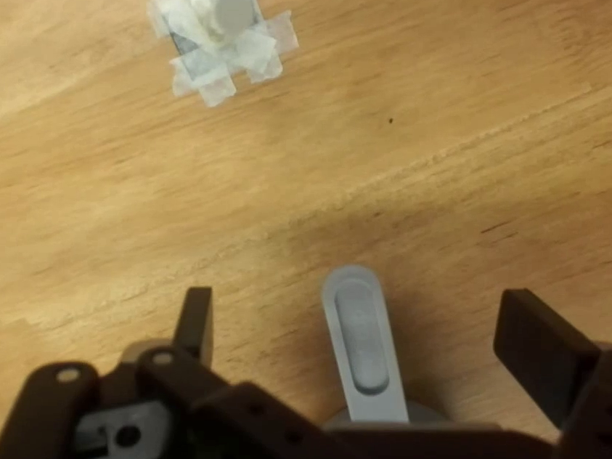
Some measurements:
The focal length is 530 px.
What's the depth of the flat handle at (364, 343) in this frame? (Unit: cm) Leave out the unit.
17.3
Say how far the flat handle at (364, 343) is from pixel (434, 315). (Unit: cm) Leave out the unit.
7.3
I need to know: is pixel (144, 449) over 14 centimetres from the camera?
no
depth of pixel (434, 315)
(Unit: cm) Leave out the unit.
23.6
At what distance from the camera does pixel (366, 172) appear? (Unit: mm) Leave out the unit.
211
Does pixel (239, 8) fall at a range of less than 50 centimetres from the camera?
yes
